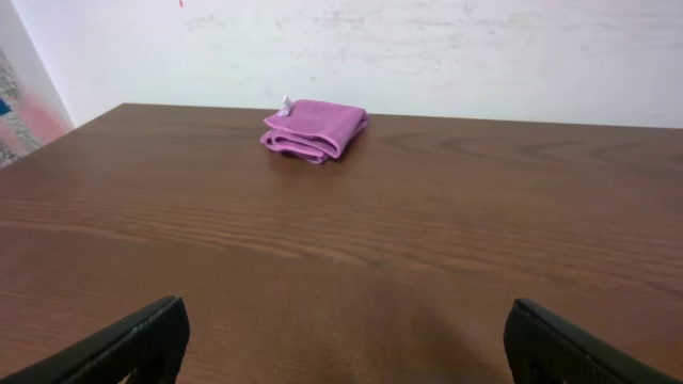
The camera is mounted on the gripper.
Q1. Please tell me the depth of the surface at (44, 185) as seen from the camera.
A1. 44.4 cm from the camera.

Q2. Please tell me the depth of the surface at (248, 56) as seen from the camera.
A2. 62.7 cm from the camera.

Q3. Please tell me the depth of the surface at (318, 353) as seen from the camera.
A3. 25.2 cm from the camera.

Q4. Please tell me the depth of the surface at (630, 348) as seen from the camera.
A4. 24.9 cm from the camera.

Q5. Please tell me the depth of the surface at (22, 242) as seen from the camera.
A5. 35.4 cm from the camera.

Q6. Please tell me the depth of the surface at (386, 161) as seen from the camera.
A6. 47.5 cm from the camera.

